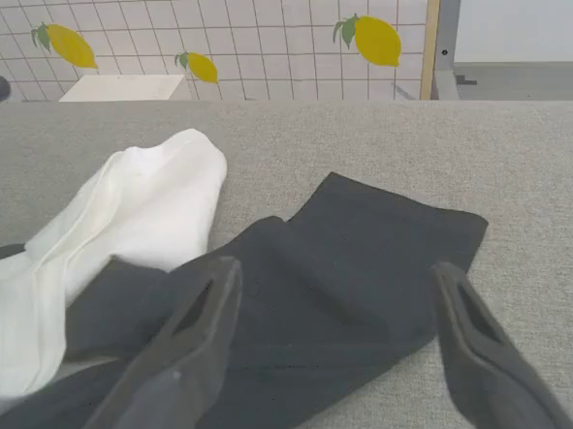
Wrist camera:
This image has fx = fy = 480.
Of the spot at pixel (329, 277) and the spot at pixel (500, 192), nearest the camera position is the spot at pixel (329, 277).
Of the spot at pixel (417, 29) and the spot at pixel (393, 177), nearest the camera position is the spot at pixel (393, 177).
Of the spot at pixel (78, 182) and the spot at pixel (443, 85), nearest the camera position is the spot at pixel (78, 182).
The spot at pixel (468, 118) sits 0.353 metres from the camera.
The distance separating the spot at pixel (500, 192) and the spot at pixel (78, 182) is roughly 0.271 metres.
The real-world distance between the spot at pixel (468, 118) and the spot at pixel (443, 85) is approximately 0.620 metres.
